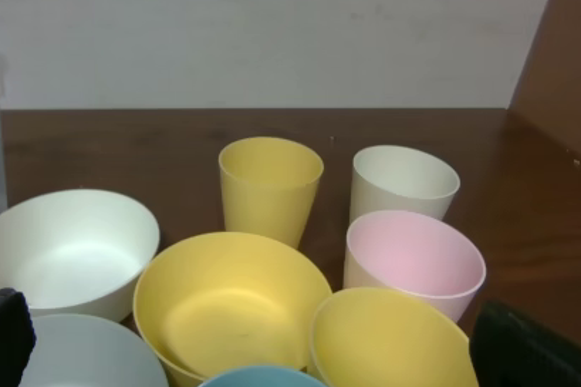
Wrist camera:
Input: Determine whether the yellow bowl seen at [230, 289] is within 5 in of the end-effector fingertips. Yes or no?
Output: No.
Input: how far is the white bowl seen at [67, 249] away from the gripper tips
Answer in a sentence.
Output: The gap is 11.7 in.
Input: From the tips of the fingers, how far forward along the approach axis is the pink cup seen at [411, 253]? Tell me briefly.
Output: Looks like 7.2 in.
Input: What direction, left or right, puts the gripper in line with the pink cup seen at [411, 253]? Tell me briefly.
Output: Right, I think.
